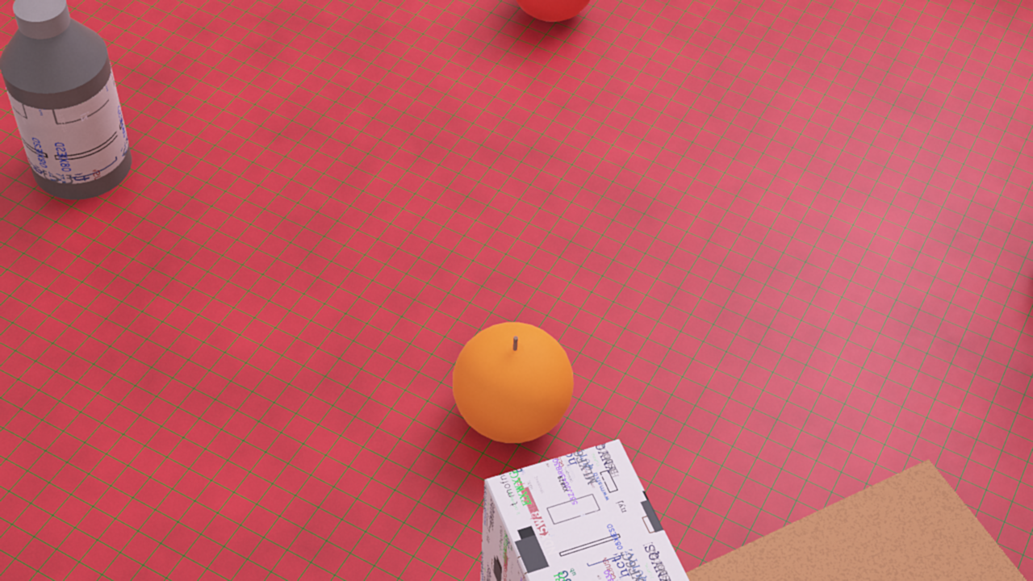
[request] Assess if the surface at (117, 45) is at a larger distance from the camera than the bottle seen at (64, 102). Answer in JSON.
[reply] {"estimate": true}
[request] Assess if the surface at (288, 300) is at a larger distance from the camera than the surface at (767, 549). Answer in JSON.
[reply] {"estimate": true}
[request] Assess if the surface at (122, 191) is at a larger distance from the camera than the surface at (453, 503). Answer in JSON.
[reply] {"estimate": true}
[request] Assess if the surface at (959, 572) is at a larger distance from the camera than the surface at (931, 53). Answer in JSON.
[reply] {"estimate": false}
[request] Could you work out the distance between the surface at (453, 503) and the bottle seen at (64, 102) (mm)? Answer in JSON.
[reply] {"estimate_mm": 333}
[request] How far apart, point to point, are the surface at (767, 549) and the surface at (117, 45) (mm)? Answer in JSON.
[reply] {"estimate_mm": 577}
